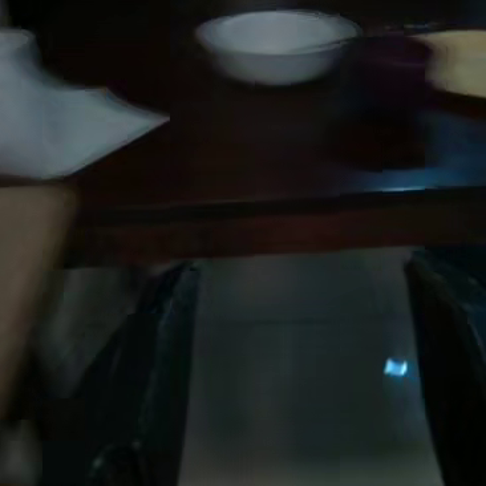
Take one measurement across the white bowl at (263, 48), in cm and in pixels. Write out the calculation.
True span ≈ 14.9 cm
Edges: (206, 48), (344, 48)
Span in the image = 344 - 206 = 138 px
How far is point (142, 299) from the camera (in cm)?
9.0
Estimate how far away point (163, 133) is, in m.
0.506
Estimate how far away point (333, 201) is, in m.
0.431
